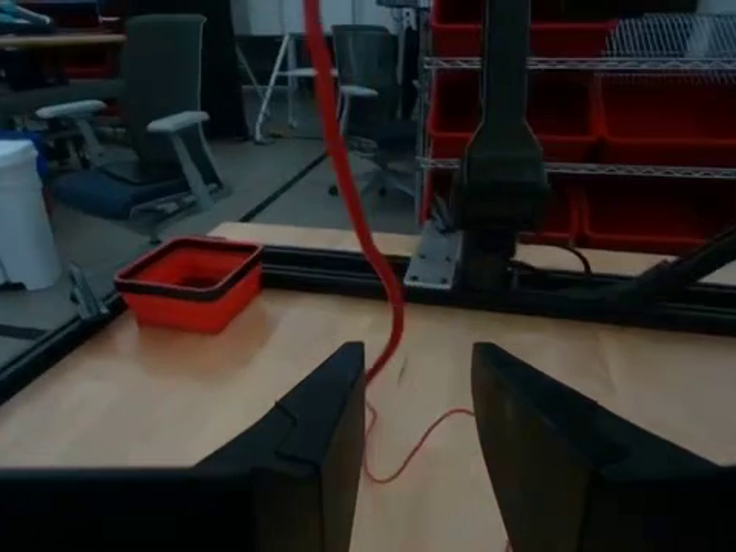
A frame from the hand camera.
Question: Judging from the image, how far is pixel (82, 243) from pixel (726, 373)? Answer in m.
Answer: 2.85 m

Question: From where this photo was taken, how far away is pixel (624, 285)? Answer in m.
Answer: 0.48 m

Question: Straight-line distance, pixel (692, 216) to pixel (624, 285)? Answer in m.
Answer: 1.52 m

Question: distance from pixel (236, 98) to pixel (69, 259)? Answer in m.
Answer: 2.29 m

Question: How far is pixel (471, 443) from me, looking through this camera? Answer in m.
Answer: 0.34 m

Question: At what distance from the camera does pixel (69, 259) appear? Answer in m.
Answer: 2.41 m

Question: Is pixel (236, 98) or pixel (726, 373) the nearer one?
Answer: pixel (726, 373)

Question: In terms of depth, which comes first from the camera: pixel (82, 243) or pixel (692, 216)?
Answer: pixel (692, 216)

